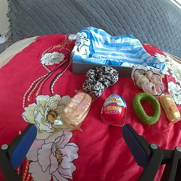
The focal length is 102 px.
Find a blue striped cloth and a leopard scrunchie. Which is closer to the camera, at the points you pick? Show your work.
Blue striped cloth: at (113, 49), depth ≈ 42.1 cm
Leopard scrunchie: at (100, 79), depth ≈ 23.8 cm
Compare the depths: 23.8 < 42.1
Closer to the camera: leopard scrunchie
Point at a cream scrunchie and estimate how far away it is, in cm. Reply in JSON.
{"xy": [147, 80], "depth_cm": 21.4}
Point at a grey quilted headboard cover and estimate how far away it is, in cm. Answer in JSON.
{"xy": [98, 9], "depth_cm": 48.8}
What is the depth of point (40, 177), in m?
0.112
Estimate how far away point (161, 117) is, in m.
0.183
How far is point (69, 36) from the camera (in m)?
0.519
